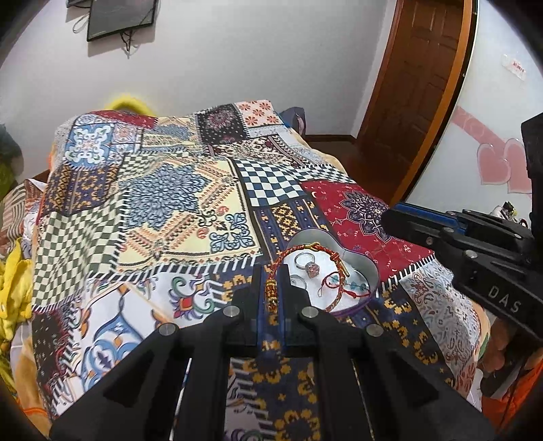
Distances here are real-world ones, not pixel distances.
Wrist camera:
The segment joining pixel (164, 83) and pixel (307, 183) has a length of 1180 millimeters.
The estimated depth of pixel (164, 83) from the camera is 926 millimeters.
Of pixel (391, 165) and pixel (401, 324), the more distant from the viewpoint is pixel (391, 165).
